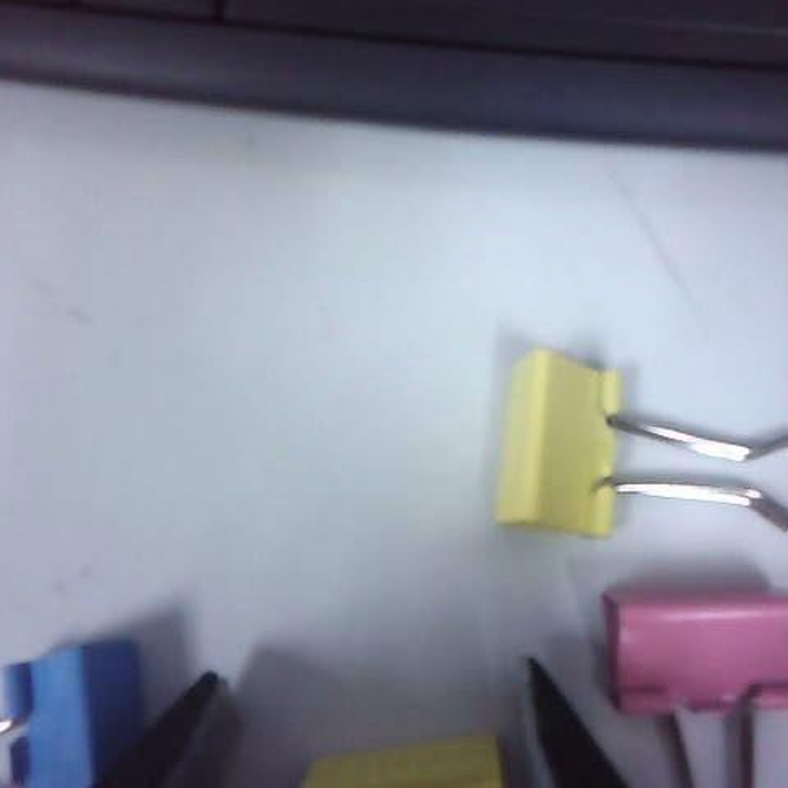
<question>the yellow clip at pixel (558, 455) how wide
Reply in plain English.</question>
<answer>Around 0.6 inches across.</answer>
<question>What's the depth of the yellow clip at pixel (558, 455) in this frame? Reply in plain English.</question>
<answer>Depth: 3.9 inches.</answer>
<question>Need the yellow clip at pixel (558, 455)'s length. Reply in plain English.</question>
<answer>I'd say 0.9 inches.</answer>
